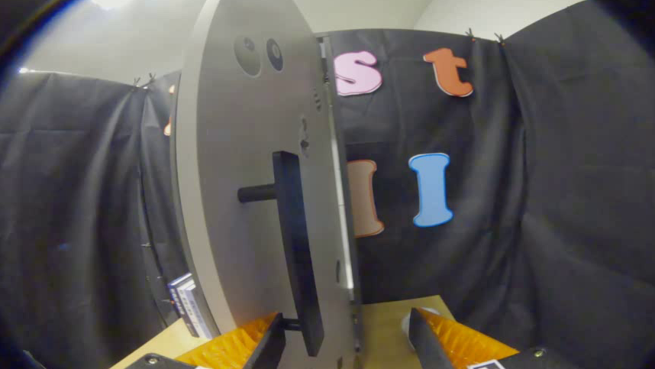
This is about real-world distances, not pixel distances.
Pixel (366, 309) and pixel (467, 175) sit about 28 inches from each other.
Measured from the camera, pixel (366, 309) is 33 inches away.
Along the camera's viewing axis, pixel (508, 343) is 29 inches out.
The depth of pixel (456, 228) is 34 inches.
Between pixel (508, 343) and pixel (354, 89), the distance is 59 inches.
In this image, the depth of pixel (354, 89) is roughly 34 inches.
